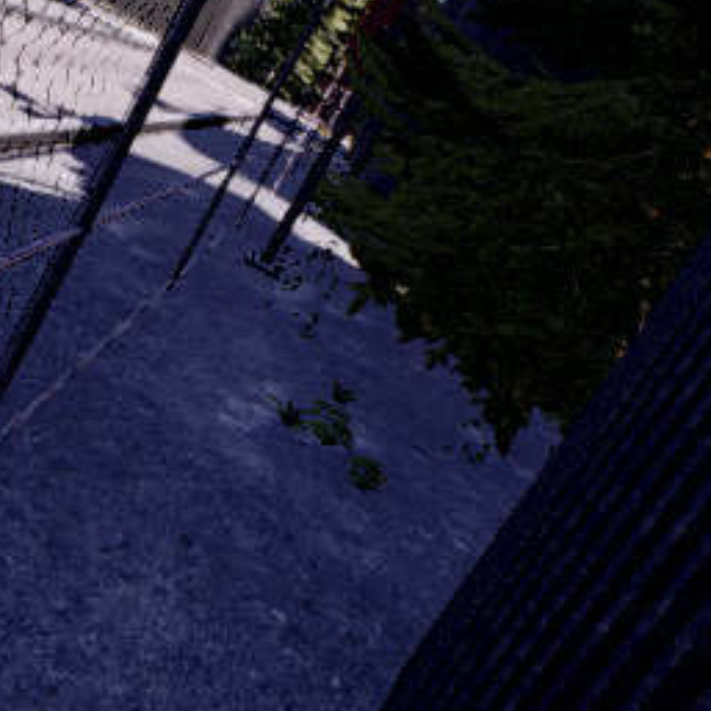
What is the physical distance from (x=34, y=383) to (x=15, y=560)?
1.79 metres

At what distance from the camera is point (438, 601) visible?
6219 millimetres

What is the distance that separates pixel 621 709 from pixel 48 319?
17.6ft

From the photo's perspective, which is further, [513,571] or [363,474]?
[363,474]

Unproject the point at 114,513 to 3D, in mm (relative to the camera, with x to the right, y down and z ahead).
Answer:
(-1330, 852, 4789)

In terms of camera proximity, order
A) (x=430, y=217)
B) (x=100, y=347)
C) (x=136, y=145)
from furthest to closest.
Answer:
(x=136, y=145)
(x=430, y=217)
(x=100, y=347)

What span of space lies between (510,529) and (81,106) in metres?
15.3

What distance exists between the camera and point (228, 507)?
5.61 metres

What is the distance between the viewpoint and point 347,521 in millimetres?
6471

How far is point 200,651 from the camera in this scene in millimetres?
4251

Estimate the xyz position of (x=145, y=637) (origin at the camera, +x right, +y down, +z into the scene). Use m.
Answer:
(-0.98, 1.27, 4.08)

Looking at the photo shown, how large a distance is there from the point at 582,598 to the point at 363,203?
1039 centimetres

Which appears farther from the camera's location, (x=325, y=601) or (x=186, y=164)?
(x=186, y=164)

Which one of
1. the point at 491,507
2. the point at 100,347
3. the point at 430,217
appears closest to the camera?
the point at 100,347

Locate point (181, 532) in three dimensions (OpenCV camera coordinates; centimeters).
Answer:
(-101, 98, 503)

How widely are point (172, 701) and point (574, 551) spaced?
1.92 meters

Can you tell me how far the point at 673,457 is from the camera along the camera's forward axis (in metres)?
2.59

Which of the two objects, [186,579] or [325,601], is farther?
[325,601]

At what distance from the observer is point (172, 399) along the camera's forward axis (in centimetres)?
654

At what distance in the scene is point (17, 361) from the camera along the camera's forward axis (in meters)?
3.79

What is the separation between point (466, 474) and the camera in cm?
898

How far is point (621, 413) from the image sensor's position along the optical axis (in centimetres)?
326

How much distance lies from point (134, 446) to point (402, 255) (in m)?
4.42
